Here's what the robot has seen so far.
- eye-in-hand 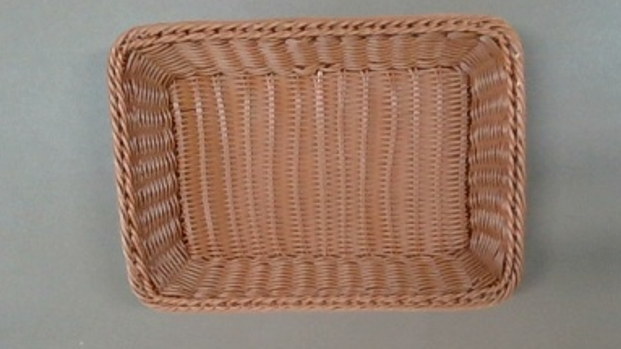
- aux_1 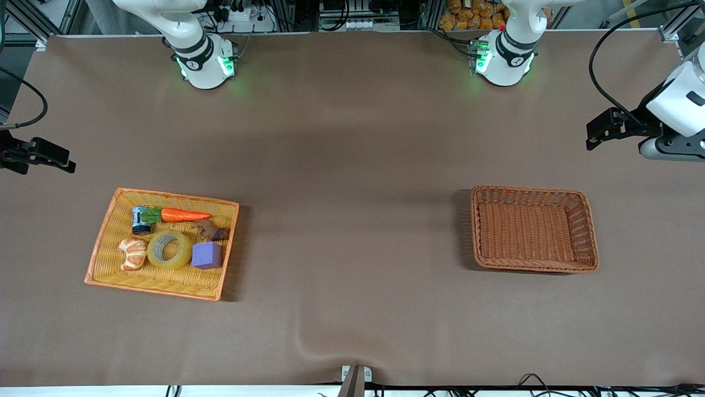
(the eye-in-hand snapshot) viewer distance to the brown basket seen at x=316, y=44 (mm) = 535
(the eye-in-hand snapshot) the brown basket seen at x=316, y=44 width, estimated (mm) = 243
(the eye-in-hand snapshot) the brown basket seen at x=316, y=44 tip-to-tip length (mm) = 346
